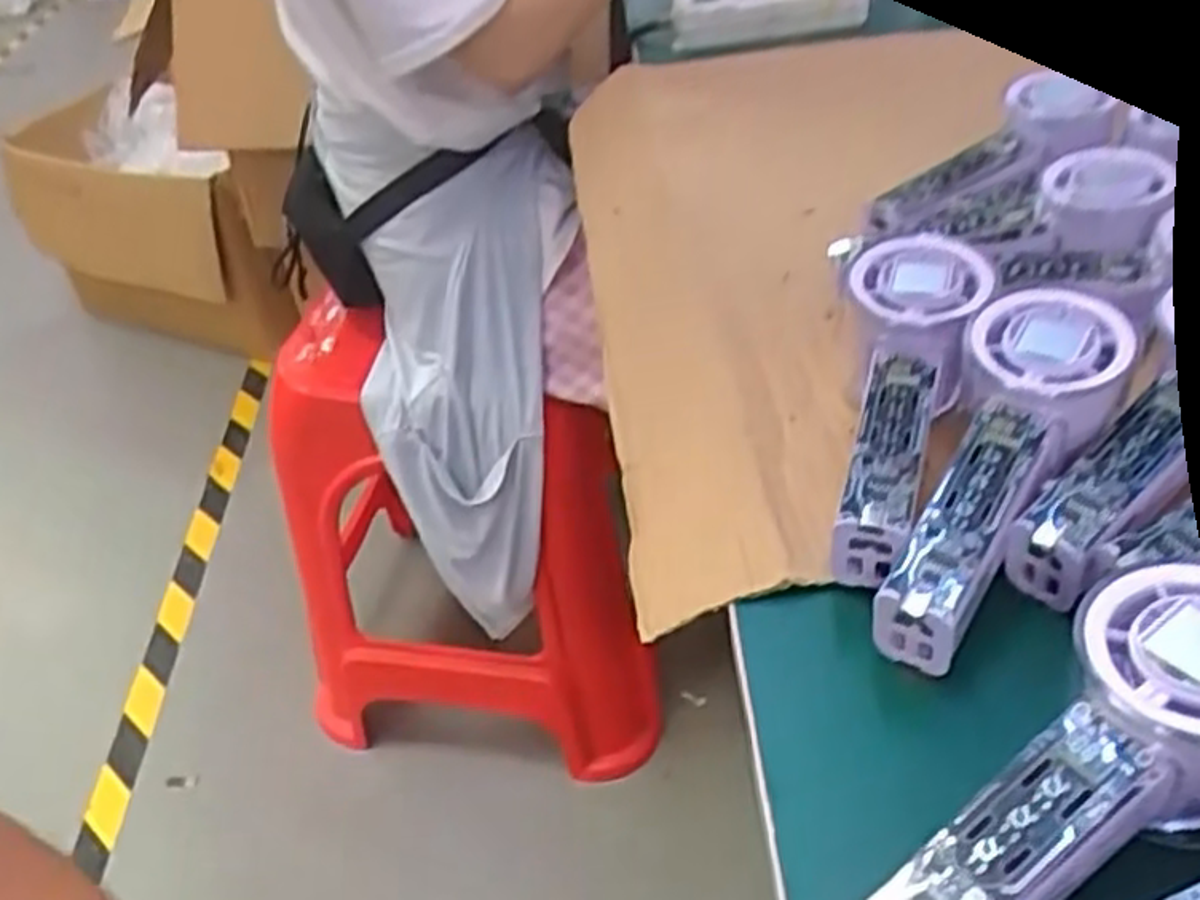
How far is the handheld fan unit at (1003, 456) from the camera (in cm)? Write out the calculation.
Edge pixels: (1077, 291), (892, 660)
Physical size ~ 14.1 cm
Apparent size = sqrt((1077 - 892)**2 + (660 - 291)**2) = 413 px
Focal length ~ 1080 px
Depth = focal length * physical size / apparent size = 1080 * 14.1 / 413 = 36.9 cm
